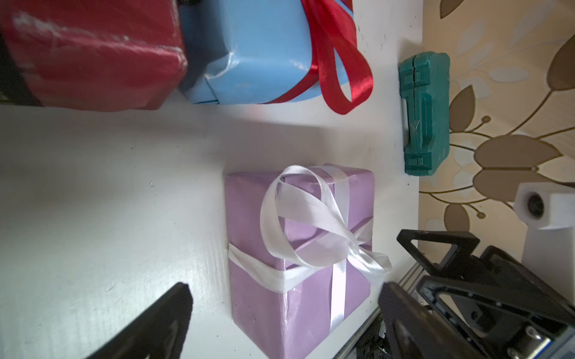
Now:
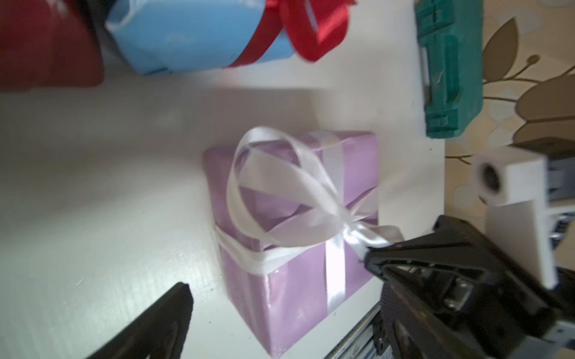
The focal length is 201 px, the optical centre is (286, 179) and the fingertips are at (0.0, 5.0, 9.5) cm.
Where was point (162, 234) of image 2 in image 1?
[187, 246]
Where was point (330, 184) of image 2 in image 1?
[339, 213]
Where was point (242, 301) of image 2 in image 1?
[253, 318]
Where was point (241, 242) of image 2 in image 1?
[263, 261]
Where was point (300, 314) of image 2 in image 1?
[308, 332]
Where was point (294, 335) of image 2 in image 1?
[302, 352]
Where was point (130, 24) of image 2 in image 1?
[222, 76]
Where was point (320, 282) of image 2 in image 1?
[326, 302]
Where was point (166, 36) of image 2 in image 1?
[237, 83]
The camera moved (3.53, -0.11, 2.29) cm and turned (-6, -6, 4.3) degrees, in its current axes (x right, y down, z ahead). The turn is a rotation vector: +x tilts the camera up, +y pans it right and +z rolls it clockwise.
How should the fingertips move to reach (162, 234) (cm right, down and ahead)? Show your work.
Same point in image 1: (187, 246)
Lens distortion: small
With the camera's turn undone = (187, 246) rotated by (6, 6, -4.3) degrees = (218, 227)
Parallax in x = 218 - 162 = 56 px
Pixels from centre = 218 - 286 = -68 px
Depth = (focal length * move right - pixels from centre * move ahead) / parallax = (201 * 3.53 - (-68) * 2.29) / 56 = (709.53 - (-155.72)) / 56 = 865.25 / 56 = 15.5 cm
Right of the camera ≈ -9.6 cm
Down from the camera ≈ 4.0 cm
Offset = (right, down, depth) - fingertips = (-9.6, 4.0, 15.5) - (0.0, 5.0, 9.5) = (-9.6, -1.0, 6.0) cm
Would the fingertips close on that exact spot? no
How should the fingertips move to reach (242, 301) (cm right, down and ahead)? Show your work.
Same point in image 1: (253, 318)
Lens distortion: small
With the camera's turn undone = (253, 318) rotated by (6, 6, -4.3) degrees = (285, 289)
Parallax in x = 285 - 242 = 43 px
Pixels from centre = 285 - 286 = -1 px
Depth = (focal length * move right - pixels from centre * move ahead) / parallax = (201 * 3.53 - (-1) * 2.29) / 43 = (709.53 - (-2.29)) / 43 = 711.82 / 43 = 16.6 cm
Right of the camera ≈ -3.7 cm
Down from the camera ≈ 9.5 cm
Offset = (right, down, depth) - fingertips = (-3.7, 9.5, 16.6) - (0.0, 5.0, 9.5) = (-3.7, 4.5, 7.1) cm
Would the fingertips close on that exact spot? no
